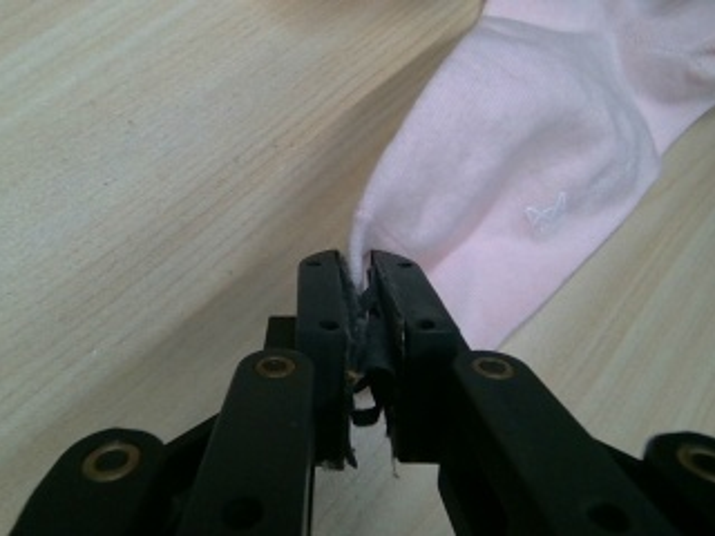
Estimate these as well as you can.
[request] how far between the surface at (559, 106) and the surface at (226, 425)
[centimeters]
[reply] 12.2 cm
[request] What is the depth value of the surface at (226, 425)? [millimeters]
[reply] 57 mm
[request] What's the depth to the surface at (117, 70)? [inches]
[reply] 4.5 in
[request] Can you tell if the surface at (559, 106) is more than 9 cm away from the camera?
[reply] yes
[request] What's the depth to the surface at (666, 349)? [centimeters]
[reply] 15.4 cm
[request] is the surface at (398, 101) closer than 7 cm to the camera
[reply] no
